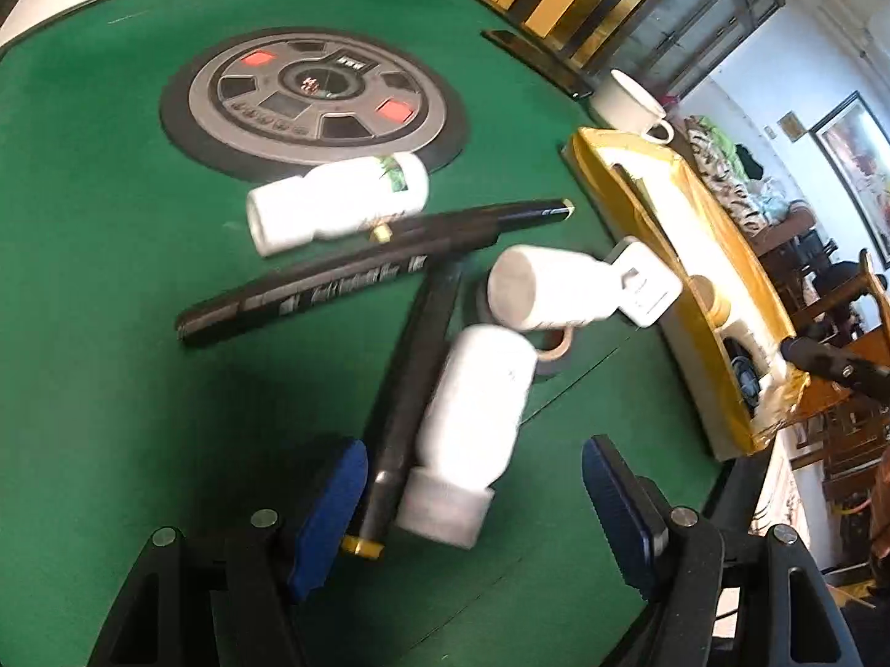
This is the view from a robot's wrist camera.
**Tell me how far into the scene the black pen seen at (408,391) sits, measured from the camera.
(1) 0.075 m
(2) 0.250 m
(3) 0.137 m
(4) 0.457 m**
3

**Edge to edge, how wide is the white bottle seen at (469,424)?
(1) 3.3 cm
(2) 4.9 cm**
1

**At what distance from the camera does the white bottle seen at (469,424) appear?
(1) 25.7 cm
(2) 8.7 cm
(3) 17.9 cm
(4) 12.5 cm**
4

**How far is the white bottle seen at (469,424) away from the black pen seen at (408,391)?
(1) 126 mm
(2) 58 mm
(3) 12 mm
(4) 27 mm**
4

